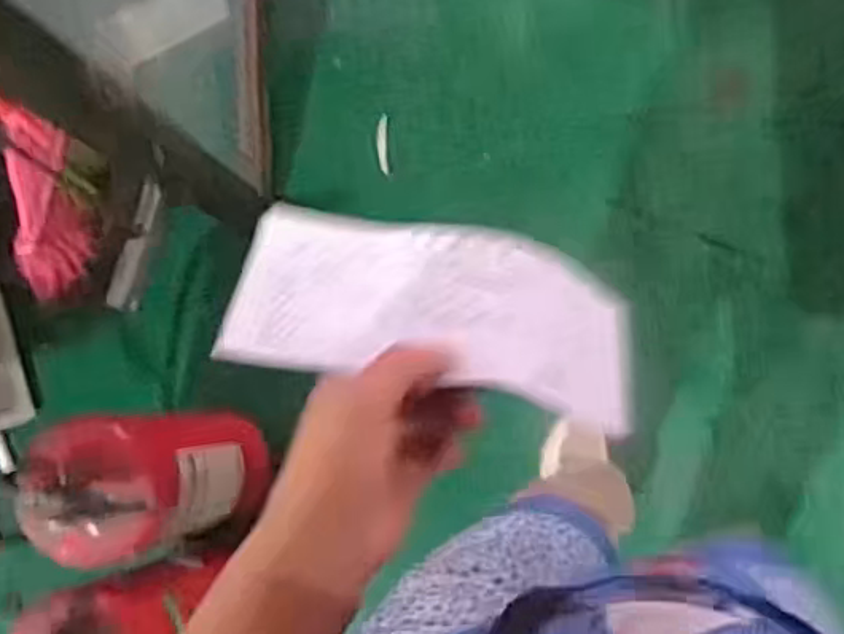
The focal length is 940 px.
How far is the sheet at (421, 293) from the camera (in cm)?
48.3
